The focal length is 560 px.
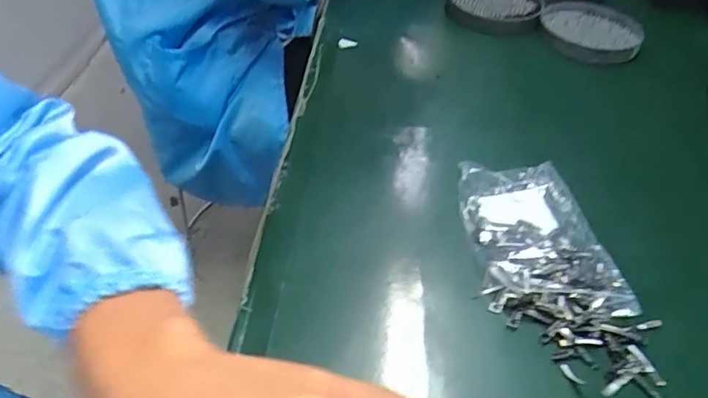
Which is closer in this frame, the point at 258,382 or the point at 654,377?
the point at 258,382

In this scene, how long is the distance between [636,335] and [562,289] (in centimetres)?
5.1

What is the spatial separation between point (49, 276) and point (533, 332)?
26.3cm

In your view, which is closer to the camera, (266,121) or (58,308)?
(58,308)

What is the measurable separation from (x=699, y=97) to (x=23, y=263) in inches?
19.90

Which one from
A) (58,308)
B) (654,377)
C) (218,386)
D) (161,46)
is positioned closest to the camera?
(218,386)

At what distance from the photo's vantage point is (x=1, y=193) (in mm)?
315

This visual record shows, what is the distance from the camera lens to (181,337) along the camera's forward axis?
0.26 meters

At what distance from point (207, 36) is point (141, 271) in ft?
1.86

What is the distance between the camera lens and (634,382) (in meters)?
0.31

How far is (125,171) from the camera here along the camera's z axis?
36.8cm

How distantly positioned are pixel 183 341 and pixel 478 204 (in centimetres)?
23.2

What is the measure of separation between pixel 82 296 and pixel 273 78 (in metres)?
0.63

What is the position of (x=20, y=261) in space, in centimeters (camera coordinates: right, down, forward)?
(-15.9, 3.0, 28.2)

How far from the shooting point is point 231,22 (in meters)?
0.81

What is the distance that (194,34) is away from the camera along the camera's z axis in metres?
0.78

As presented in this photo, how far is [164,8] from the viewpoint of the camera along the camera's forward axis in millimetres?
792

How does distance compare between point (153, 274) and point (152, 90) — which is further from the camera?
point (152, 90)

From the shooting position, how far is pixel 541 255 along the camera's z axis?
35.8cm

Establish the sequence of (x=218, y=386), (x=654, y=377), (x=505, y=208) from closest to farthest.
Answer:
(x=218, y=386) → (x=654, y=377) → (x=505, y=208)

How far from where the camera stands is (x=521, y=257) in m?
0.36

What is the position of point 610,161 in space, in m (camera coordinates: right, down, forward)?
(0.232, -0.034, 0.491)

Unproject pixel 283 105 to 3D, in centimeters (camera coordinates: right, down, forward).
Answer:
(-10.1, -13.6, 82.1)
